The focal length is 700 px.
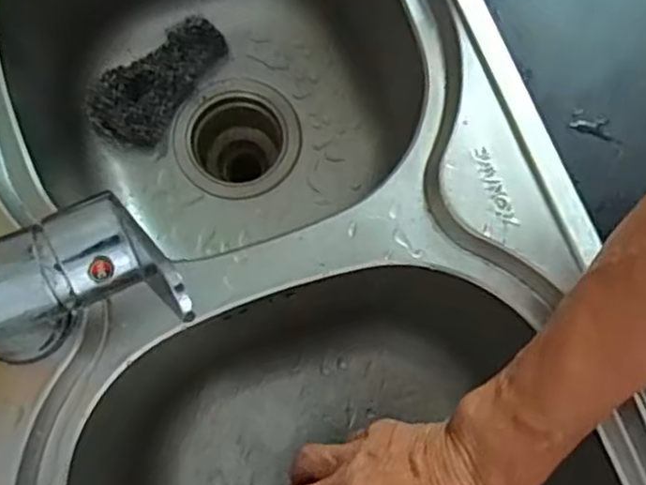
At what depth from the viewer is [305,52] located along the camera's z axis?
2.030 feet

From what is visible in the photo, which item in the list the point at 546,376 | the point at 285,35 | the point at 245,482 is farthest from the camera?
the point at 285,35

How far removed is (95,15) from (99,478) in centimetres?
37.6

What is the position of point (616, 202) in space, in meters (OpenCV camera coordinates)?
(0.166, -0.023, 0.403)

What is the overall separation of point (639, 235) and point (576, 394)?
7.9cm

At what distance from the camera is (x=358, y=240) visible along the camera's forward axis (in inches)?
16.35

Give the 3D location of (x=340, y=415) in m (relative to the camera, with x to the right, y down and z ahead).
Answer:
(0.014, 0.140, 0.573)

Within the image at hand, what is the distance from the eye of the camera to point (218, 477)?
55.6 cm

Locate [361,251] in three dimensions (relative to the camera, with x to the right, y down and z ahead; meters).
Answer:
(0.022, 0.006, 0.414)

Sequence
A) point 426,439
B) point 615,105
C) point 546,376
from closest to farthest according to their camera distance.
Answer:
point 546,376, point 426,439, point 615,105

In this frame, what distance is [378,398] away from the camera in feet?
1.88

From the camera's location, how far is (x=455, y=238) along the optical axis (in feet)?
1.36

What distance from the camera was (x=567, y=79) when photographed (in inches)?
16.93

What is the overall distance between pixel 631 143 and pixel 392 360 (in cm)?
24.4

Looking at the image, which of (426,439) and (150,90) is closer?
(426,439)

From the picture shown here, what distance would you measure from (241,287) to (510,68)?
20.8 cm

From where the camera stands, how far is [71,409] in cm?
38.9

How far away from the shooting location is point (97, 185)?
1.861 ft

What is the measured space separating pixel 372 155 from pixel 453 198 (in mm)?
196

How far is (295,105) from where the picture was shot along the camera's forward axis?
0.62 meters

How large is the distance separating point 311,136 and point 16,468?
35.6cm

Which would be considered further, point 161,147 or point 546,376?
point 161,147

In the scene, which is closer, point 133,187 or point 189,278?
point 189,278
